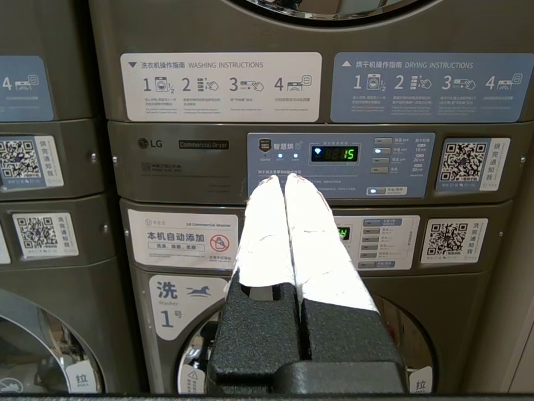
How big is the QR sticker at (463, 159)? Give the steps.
Physical size ≈ 6.1 cm
Edges: (462, 181), (464, 142)
Size in pixels = √((464 − 462)² + (181 − 142)²) = 39 px
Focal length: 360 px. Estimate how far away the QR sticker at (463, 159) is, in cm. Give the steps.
Depth = focal length × physical size / size in pixels = 360 × 6.1 / 39 = 56.3 cm
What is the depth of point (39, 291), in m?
0.68
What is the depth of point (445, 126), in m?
0.53
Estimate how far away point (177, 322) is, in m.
0.69
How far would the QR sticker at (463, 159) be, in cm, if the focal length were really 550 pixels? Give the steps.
Depth = focal length × physical size / size in pixels = 550 × 6.1 / 39 = 86.0 cm
